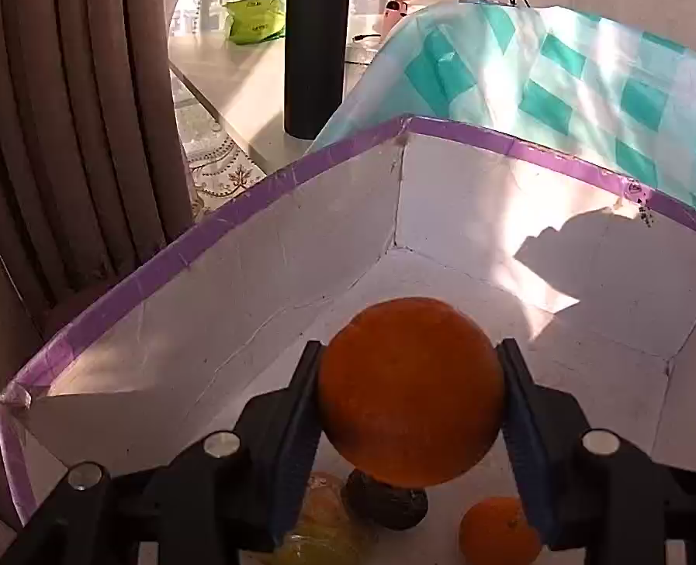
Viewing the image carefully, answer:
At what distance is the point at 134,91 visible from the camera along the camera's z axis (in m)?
0.669

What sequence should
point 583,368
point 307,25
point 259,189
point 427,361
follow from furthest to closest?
point 307,25
point 583,368
point 259,189
point 427,361

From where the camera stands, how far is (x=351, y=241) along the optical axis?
0.334 meters

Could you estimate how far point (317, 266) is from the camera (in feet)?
1.036

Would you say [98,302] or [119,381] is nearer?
[98,302]

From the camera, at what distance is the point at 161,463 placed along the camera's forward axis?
0.252 metres

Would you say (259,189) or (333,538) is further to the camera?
(259,189)

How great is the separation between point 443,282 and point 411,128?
0.119 m

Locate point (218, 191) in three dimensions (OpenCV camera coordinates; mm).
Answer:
(-344, -230, 1211)

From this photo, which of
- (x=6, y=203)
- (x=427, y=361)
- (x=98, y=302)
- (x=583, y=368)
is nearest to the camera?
(x=427, y=361)

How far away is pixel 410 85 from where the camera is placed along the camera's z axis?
0.329 meters

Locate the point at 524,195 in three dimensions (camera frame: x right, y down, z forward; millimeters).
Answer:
(119, -58, 306)

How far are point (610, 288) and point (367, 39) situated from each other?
74.2 cm

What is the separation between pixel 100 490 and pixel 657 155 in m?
0.567

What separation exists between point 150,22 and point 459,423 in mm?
734

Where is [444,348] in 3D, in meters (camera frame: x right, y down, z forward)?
(0.020, 0.014, 0.100)

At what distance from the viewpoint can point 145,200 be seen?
765 mm

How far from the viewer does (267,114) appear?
56.2 cm

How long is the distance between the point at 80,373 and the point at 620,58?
0.612 m

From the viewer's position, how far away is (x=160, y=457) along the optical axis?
249mm

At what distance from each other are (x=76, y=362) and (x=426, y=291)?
24.9cm

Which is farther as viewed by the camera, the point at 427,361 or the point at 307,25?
the point at 307,25

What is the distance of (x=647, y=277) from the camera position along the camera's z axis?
0.899 feet
